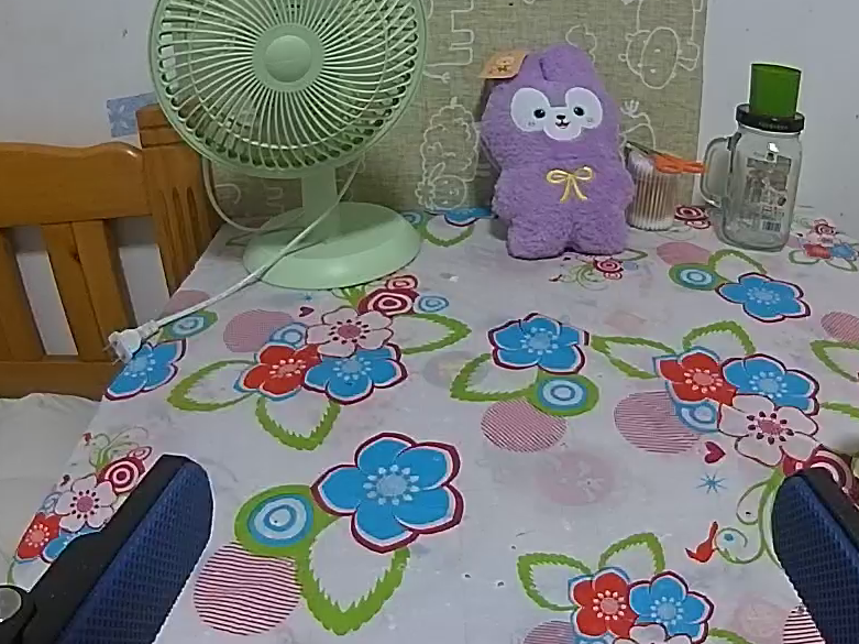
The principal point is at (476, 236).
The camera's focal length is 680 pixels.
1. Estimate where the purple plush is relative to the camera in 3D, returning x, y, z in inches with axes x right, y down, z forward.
2.3, -5.3, 25.0
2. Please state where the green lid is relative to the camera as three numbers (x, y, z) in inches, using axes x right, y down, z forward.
10.8, -7.1, 23.7
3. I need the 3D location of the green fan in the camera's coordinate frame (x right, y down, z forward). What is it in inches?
-5.6, -6.6, 17.8
